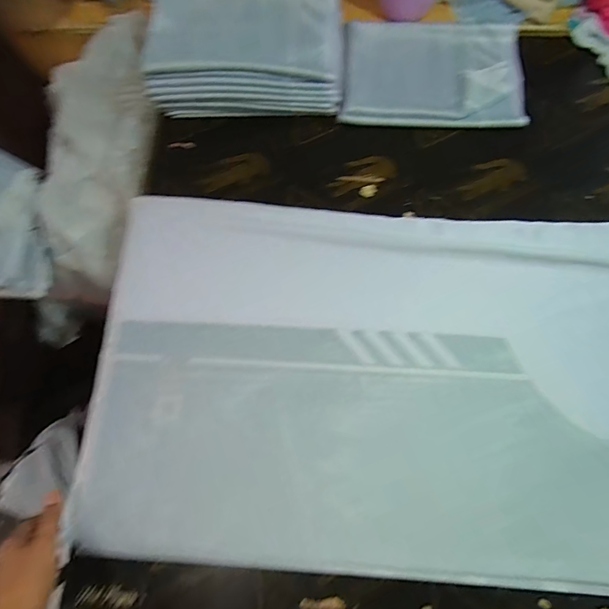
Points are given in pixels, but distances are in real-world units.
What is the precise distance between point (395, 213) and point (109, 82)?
0.511m

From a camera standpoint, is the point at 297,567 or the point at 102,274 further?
the point at 102,274

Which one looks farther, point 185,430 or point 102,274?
point 102,274

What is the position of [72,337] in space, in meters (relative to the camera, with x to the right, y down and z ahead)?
(-0.510, 0.072, 0.857)

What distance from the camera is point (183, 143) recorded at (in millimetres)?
620

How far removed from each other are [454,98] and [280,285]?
0.403m

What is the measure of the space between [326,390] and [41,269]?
54.3 cm

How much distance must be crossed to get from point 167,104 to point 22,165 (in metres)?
0.290

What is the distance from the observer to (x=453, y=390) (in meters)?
0.512

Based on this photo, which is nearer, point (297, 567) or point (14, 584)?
point (14, 584)

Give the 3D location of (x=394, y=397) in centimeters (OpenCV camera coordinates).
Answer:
(11.8, 12.2, 51.3)

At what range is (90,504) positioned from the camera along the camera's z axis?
470 millimetres

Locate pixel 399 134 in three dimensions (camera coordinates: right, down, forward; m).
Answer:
(0.152, -0.272, 0.623)

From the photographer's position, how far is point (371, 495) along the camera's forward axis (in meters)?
0.474

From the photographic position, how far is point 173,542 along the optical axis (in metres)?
0.459

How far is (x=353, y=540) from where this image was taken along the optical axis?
0.457 m

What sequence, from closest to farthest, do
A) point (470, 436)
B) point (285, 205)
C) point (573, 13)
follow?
point (470, 436) → point (285, 205) → point (573, 13)

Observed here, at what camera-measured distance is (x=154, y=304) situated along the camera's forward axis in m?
0.574

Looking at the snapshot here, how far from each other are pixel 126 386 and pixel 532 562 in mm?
531

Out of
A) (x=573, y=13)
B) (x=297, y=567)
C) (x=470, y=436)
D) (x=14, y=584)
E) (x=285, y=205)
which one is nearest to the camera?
(x=14, y=584)

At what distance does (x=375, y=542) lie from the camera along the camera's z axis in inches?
17.96

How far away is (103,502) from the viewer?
47.1 cm

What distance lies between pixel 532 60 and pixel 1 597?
989mm
